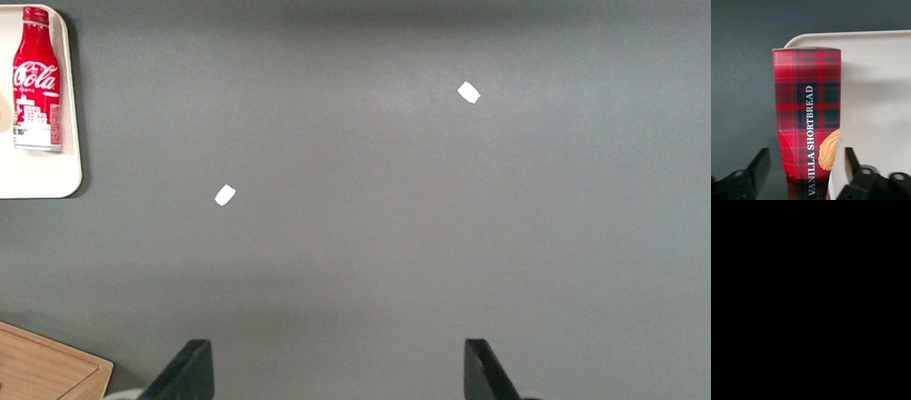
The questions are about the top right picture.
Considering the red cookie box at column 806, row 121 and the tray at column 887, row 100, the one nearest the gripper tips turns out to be the red cookie box.
